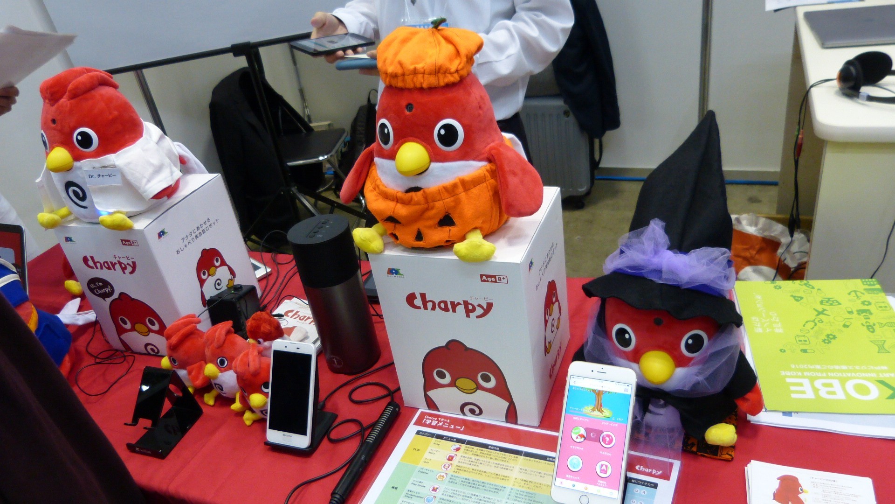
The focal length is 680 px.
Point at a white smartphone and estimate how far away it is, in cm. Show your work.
Location: (292, 393)
Edge pixels: (290, 446), (293, 342)
Size in the image = √((293 − 290)² + (446 − 342)²) = 104 px
Physical size ≈ 13.7 cm
Distance from the camera = focal length × physical size / size in the image = 680 × 13.7 / 104 = 89.6 cm
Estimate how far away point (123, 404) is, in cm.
106.4
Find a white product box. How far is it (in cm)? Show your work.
Location: (481, 320)
Edge pixels: (411, 404), (561, 213)
Size in the image = √((561 − 411)² + (404 − 213)²) = 243 px
Physical size ≈ 31.0 cm
Distance from the camera = focal length × physical size / size in the image = 680 × 31.0 / 243 = 86.7 cm
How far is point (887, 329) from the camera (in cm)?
88.4
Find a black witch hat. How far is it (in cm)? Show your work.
Location: (682, 241)
Edge pixels: (660, 308), (709, 110)
Size in the image = √((709 − 660)² + (308 − 110)²) = 204 px
Physical size ≈ 23.8 cm
Distance from the camera = focal length × physical size / size in the image = 680 × 23.8 / 204 = 79.3 cm
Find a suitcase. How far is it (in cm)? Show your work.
Location: (559, 147)
Edge pixels: (536, 97), (583, 206)
Size in the image = √((583 − 536)² + (206 − 97)²) = 119 px
Physical size ≈ 40.9 cm
Distance from the camera = focal length × physical size / size in the image = 680 × 40.9 / 119 = 233.7 cm
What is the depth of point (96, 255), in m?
1.078
